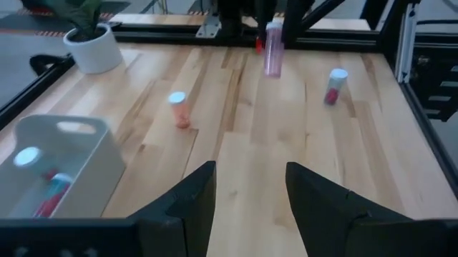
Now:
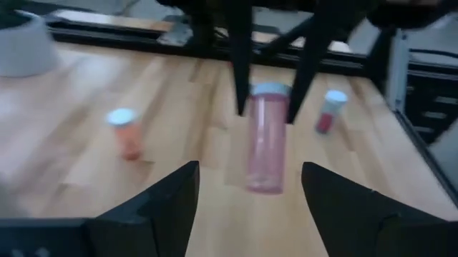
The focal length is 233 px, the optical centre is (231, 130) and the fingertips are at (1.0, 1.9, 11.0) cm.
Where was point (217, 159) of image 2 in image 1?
[245, 126]
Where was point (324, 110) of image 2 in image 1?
[330, 85]
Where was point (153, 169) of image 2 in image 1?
[198, 134]
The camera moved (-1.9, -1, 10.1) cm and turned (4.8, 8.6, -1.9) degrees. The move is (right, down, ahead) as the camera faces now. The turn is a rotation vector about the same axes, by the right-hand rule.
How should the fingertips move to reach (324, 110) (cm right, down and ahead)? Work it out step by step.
Match in image 1: (330, 85)
Lens distortion: small
Without the rotation = (330, 85) rotated by (-4.8, -8.6, 1.9) degrees = (291, 109)
Disparity in x = 291 - 324 = -33 px
Pixels from centre = 291 - 231 = 60 px
Depth = (focal length * move right - pixels from centre * move ahead) / disparity = (233 * (-1.9) - 60 * 10.1) / (-33) = (-442.7 - 606) / (-33) = -1048.7 / (-33) = 31.8 cm
Right of the camera ~ 12.9 cm
Down from the camera ~ -2.8 cm
Offset = (right, down, depth) - fingertips = (12.9, -2.8, 31.8) - (1.0, 1.9, 11.0) = (11.9, -4.7, 20.8) cm
If I closed now, would that point be between the fingertips? no
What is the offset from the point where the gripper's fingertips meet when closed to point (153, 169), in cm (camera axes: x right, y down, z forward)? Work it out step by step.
Match in image 1: (198, 134)
Lens distortion: small
Without the rotation = (198, 134) rotated by (-4.8, -8.6, 1.9) degrees = (161, 152)
Disparity in y = 152 - 169 = -17 px
Pixels from centre = 152 - 130 = 22 px
Depth = (focal length * move down - pixels from centre * move ahead) / disparity = (233 * (-1) - 22 * 10.1) / (-17) = (-233 - 222.2) / (-17) = -455.2 / (-17) = 26.8 cm
Right of the camera = (x - centre x) * depth / focal length = (153 - 231) * 26.8 / 233 = -9.0 cm
Down from the camera = (y - centre y) * depth / focal length = (169 - 130) * 26.8 / 233 = 4.5 cm
Offset = (right, down, depth) - fingertips = (-9.0, 4.5, 26.8) - (1.0, 1.9, 11.0) = (-10.0, 2.6, 15.8) cm
If I closed now, would that point be between the fingertips? no
